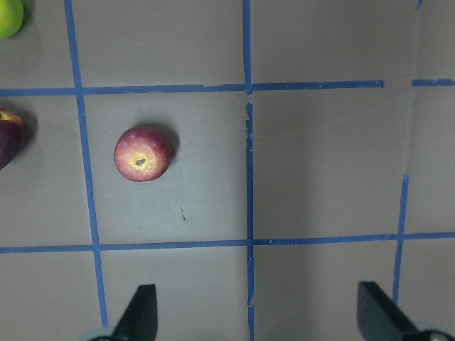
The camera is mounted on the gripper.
Which of the lime green apple @ (16, 13) or the red speckled apple @ (144, 152) sits with a smaller gap to the image's upper border?
The lime green apple
Would it be false to say the lime green apple @ (16, 13) is to the left of the red speckled apple @ (144, 152) from the camera's view?
No
Would it be a mistake to describe the red speckled apple @ (144, 152) as being to the left of the dark maroon apple @ (11, 127) in this photo?
Yes
